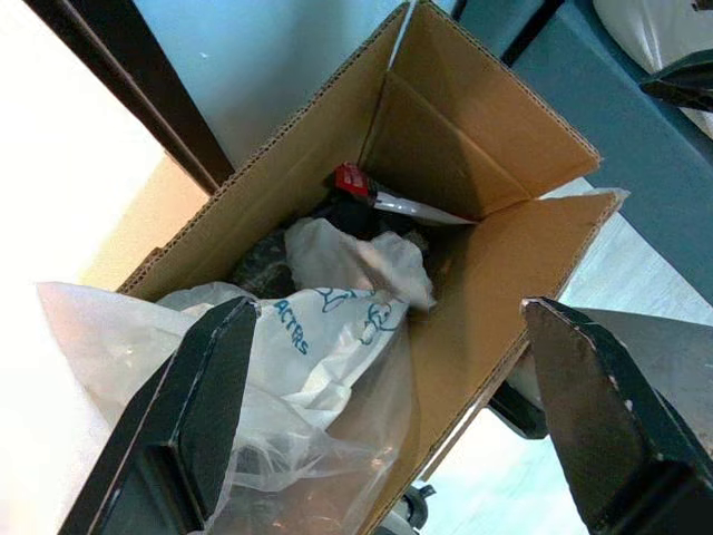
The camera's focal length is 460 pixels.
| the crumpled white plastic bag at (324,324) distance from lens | 0.336m |
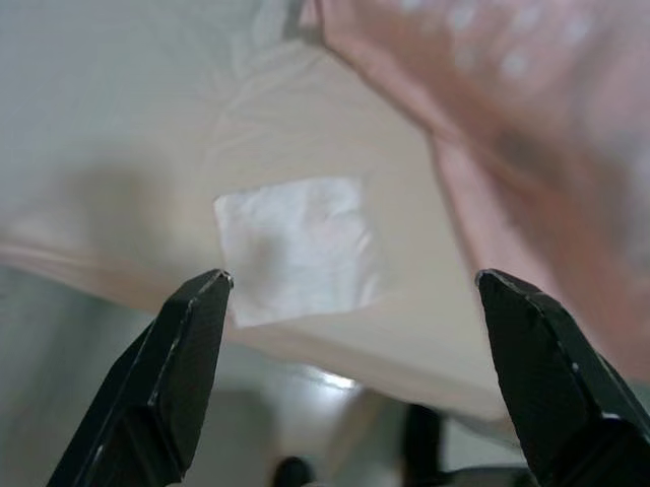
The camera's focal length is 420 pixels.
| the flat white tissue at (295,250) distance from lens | 0.277m |
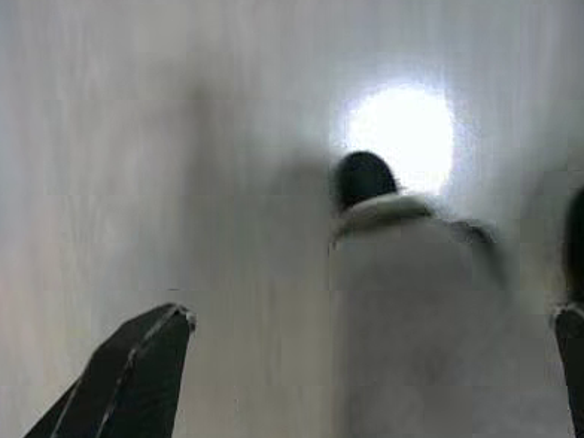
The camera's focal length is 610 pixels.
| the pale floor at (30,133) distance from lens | 0.643m |
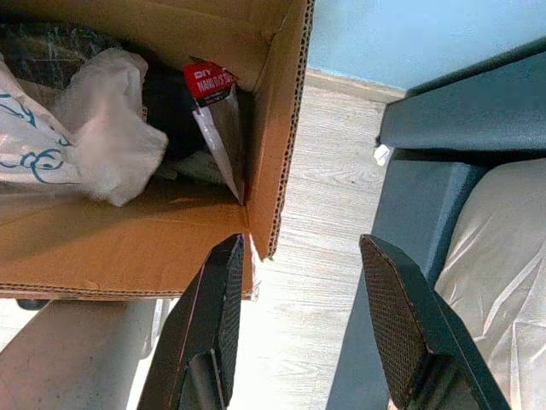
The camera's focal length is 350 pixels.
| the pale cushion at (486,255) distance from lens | 0.408m |
